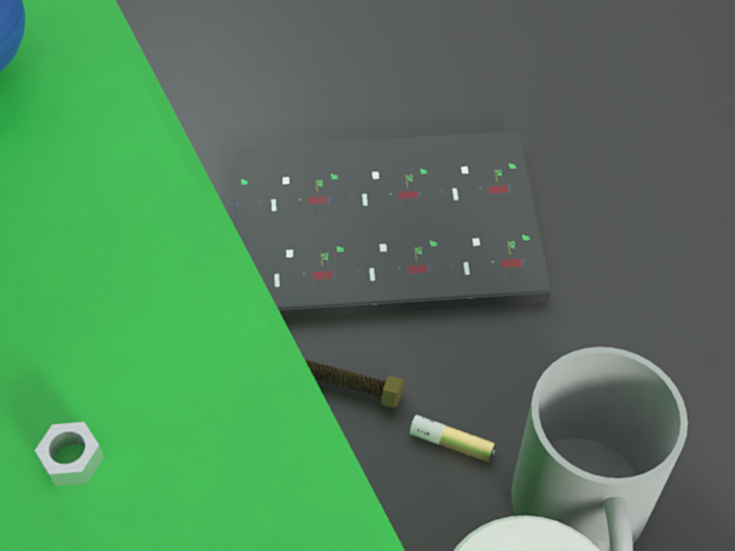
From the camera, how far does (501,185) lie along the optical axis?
2.352 feet

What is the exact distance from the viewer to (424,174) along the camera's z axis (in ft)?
2.369

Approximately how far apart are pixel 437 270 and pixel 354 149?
4.02 inches

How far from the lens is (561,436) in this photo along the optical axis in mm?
625

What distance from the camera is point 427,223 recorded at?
2.299 feet

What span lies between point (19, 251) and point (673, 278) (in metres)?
0.458

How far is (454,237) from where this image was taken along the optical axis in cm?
69.5

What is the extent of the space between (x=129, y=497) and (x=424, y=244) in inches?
16.80

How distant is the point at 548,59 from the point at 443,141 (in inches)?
4.31

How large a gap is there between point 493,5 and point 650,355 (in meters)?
0.287

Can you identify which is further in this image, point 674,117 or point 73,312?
point 674,117

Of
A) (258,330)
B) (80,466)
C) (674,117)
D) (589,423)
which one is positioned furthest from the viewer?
(674,117)

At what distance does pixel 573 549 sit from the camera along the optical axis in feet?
1.587

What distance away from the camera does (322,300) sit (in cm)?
67.0

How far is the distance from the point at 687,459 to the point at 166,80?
40.2 cm

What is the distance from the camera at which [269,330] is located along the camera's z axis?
0.307m

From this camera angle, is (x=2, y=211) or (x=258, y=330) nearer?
(x=258, y=330)

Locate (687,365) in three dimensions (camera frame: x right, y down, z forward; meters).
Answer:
(0.176, 0.049, 0.659)

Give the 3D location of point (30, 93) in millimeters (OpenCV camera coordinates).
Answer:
(-99, -54, 354)

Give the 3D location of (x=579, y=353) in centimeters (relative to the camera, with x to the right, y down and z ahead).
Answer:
(9.8, 3.6, 55.7)

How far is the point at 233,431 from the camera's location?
29.1 centimetres

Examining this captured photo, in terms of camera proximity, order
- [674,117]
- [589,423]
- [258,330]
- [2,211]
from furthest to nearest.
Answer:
[674,117]
[589,423]
[2,211]
[258,330]

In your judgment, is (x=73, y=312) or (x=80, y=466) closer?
(x=80, y=466)
